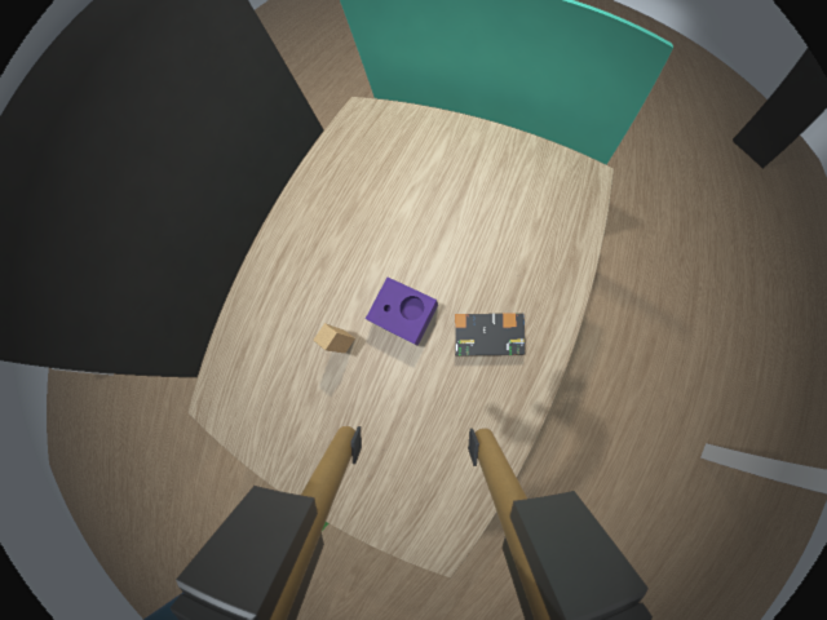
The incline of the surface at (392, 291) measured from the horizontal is 0 degrees.
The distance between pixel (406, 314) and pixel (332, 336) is 108 millimeters.
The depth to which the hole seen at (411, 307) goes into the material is 14 millimeters.
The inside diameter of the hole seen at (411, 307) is 34 millimeters.
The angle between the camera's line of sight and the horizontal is 76 degrees.
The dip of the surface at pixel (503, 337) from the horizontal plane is 0 degrees.
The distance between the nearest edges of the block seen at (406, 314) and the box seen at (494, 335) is 29 millimeters.
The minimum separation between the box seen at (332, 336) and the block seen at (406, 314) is 35 millimeters.
